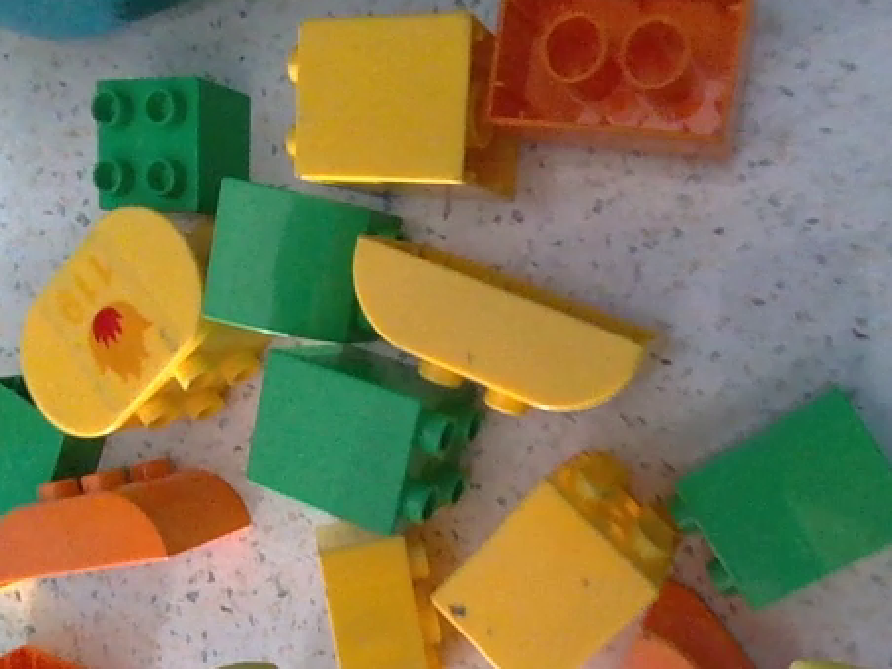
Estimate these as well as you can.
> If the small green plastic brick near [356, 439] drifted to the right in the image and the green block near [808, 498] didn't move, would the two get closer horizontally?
yes
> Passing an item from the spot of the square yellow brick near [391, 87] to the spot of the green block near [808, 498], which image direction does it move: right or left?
right
